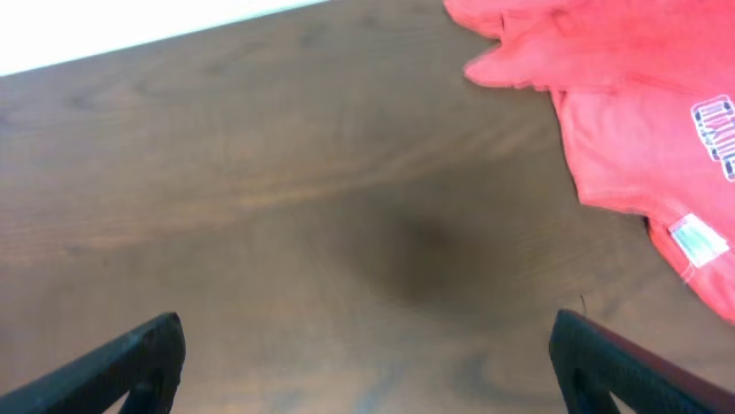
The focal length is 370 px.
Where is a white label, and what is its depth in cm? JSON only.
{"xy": [699, 239], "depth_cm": 30.7}
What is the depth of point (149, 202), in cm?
41.1
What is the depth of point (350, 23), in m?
0.53
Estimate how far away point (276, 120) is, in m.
0.45
